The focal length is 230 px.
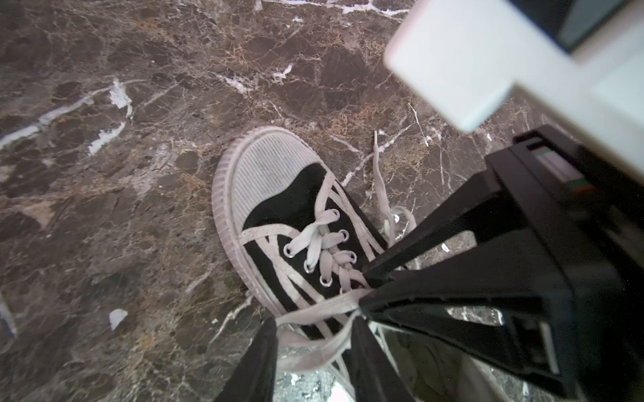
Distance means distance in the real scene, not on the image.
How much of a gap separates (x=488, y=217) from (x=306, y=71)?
20.4 centimetres

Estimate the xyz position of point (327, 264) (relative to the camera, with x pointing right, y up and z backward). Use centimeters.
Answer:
(1.0, -3.9, -14.8)

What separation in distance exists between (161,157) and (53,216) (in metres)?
0.07

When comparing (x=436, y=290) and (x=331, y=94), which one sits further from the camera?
(x=331, y=94)

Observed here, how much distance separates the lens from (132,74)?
6.73 inches

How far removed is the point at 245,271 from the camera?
5.71 inches

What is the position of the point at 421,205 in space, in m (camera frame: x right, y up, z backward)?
(0.120, -0.005, -0.247)

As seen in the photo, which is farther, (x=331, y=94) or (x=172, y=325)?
(x=331, y=94)

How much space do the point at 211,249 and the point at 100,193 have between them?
0.08 meters

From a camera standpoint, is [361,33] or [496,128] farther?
[496,128]

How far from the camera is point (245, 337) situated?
0.16 metres

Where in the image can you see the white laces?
[314, 240]

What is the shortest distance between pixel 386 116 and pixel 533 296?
0.23 meters

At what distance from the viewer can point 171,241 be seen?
0.511 feet

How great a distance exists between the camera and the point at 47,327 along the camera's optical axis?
0.412 feet

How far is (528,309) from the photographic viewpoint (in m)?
0.07

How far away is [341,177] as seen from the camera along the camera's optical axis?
0.714ft

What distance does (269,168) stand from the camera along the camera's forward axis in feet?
0.50
